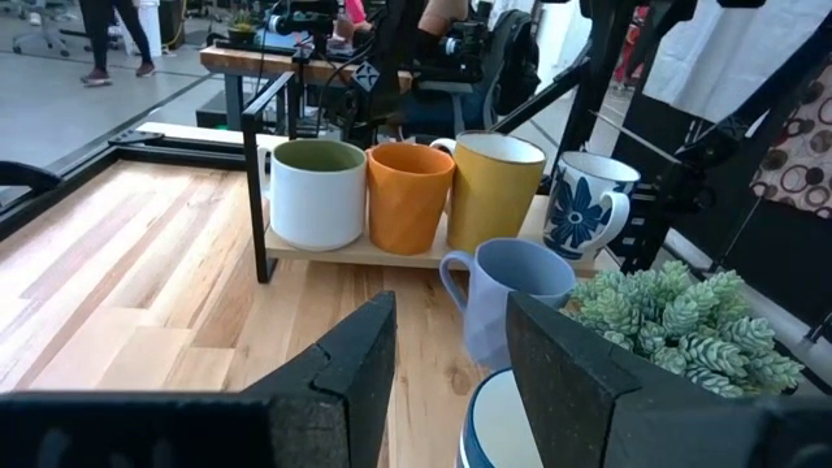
Scanning the image from left to right, is the orange mug @ <414, 189> passed before the blue flower @ <576, 215>?
Answer: yes
Would a robot that believes the blue flower @ <576, 215> is further right than the white mug @ <316, 189> in this view be mistaken?
Answer: no
